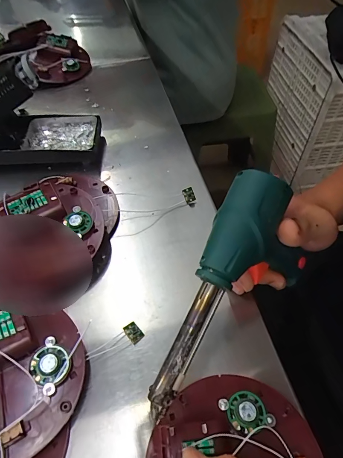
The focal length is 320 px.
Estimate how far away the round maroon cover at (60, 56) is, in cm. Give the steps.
Edges: (28, 59), (90, 59)
Real span ~ 10.6 cm
Span in pixels = 90 - 28 = 62 px
Distance from the camera = focal length * real span / span in pixels = 320 * 10.6 / 62 = 54.7 cm
